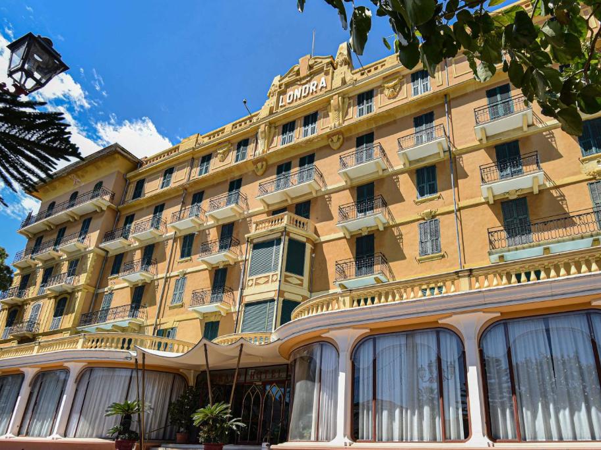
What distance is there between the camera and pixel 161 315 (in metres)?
28.0

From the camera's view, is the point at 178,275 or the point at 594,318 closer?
the point at 594,318

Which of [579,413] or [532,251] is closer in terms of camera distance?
[579,413]

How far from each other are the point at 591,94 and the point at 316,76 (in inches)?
1083

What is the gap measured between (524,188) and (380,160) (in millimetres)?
6788

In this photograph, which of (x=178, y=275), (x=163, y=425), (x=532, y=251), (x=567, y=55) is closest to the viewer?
(x=567, y=55)

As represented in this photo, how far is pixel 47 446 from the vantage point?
65.9 ft

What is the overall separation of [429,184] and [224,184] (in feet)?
44.8

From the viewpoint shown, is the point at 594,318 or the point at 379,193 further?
the point at 379,193

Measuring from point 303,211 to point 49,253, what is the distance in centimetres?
2059

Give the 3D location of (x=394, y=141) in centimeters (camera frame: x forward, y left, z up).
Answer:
(2462, -482, 428)

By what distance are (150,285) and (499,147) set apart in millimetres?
21116

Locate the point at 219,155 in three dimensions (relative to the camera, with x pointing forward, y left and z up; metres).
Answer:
(31.88, 5.40, 4.60)

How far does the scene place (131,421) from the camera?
776 inches

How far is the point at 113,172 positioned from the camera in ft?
118

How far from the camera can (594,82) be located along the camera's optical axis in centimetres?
443

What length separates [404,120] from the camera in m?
24.9

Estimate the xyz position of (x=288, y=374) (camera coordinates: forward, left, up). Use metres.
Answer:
(19.64, 0.49, -6.12)

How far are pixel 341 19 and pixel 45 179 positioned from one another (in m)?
3.30

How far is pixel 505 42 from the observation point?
3740 mm

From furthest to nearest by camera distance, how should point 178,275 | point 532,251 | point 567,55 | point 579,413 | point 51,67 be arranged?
point 178,275 > point 532,251 > point 579,413 > point 51,67 > point 567,55

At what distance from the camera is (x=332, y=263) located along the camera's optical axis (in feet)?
77.3

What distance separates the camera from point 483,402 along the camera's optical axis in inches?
474
